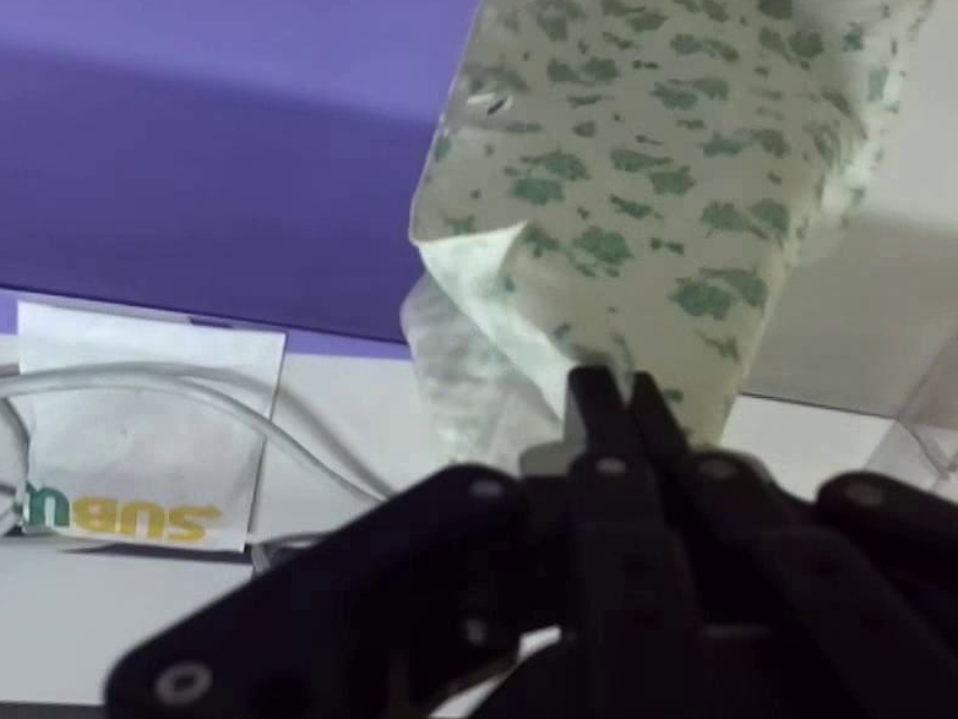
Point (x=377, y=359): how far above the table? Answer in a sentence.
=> It's 0.0 cm up.
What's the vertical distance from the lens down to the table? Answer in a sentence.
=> It's 37.7 cm up.
